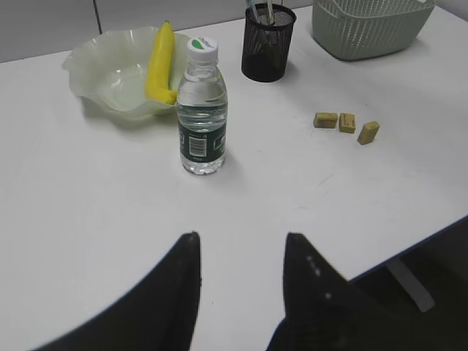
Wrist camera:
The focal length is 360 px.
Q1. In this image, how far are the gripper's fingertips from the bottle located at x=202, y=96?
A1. Roughly 285 millimeters

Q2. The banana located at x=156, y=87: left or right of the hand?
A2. Left

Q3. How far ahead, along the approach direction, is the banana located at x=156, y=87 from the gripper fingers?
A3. Roughly 430 millimeters

